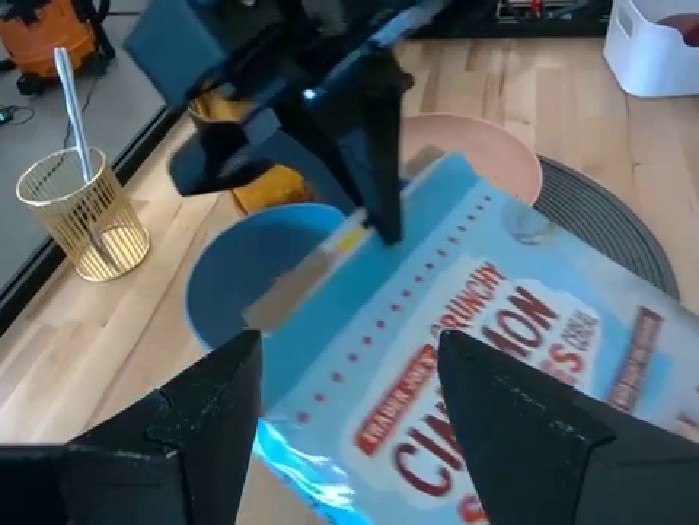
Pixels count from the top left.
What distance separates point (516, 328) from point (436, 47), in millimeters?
568 mm.
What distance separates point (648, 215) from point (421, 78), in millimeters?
328 mm.
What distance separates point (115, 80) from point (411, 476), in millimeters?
3012 mm.
